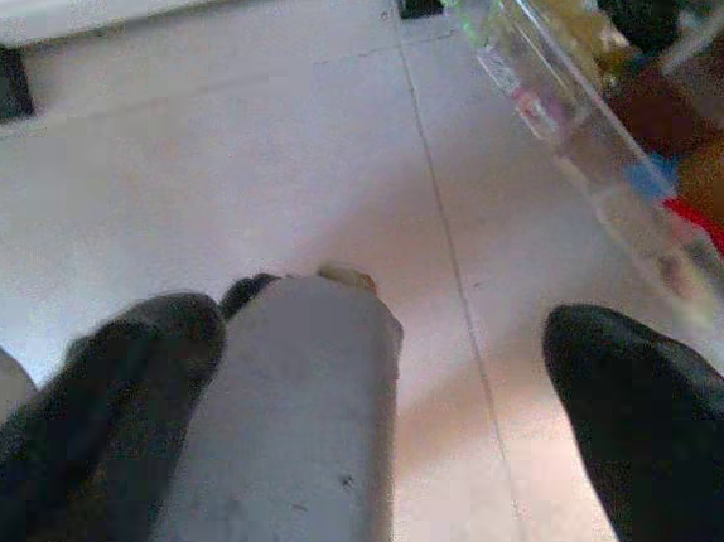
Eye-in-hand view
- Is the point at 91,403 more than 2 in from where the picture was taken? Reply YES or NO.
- YES
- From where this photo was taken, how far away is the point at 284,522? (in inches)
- approximately 3.6 in
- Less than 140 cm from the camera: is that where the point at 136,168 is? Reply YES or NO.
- YES
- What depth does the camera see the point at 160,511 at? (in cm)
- approximately 8.0 cm
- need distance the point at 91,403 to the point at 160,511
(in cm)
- approximately 2.9 cm
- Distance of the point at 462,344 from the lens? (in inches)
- approximately 22.3 in
